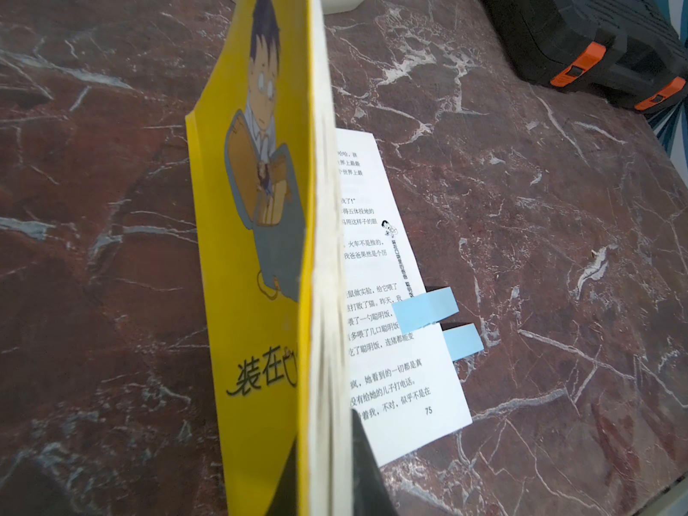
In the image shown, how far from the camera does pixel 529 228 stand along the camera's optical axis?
12.15 inches

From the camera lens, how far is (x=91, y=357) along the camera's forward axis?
0.134 metres

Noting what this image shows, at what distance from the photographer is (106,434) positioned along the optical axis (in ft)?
0.419

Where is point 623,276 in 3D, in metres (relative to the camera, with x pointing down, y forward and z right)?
(0.020, 0.348, 0.318)

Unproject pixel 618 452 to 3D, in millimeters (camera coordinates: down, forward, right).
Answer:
(151, 253, 226)

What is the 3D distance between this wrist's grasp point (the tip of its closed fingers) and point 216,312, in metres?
0.089

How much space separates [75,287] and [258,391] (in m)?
0.110

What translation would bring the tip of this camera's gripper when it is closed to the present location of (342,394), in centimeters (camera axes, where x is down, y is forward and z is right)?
(-2.1, -2.8, 0.5)

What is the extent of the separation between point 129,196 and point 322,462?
0.583 ft

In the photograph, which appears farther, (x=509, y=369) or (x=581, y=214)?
(x=581, y=214)

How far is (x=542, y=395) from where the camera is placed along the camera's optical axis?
240 mm

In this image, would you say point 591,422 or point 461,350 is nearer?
point 461,350

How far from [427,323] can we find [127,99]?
244mm

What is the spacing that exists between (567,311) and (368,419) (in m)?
0.238

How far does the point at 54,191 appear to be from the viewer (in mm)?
150

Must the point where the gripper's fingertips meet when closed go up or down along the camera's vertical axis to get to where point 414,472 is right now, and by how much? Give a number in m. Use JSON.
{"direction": "down", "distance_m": 0.072}

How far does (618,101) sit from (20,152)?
0.760 metres

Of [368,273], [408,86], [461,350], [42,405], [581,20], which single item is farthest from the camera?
[581,20]

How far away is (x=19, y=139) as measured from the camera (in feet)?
0.496

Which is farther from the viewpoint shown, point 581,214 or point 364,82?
point 581,214

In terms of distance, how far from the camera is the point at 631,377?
292 mm

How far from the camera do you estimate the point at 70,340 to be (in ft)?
0.437

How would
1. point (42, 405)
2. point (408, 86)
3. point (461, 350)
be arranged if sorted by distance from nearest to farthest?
point (42, 405) → point (461, 350) → point (408, 86)

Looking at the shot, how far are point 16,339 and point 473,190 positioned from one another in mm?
340

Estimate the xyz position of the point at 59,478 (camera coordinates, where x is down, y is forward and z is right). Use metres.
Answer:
(0.089, 0.117, -0.122)

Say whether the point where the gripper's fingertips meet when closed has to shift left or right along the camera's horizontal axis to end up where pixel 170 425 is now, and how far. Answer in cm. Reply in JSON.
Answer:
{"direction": "left", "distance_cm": 8.1}

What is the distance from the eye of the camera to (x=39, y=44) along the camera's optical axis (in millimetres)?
172
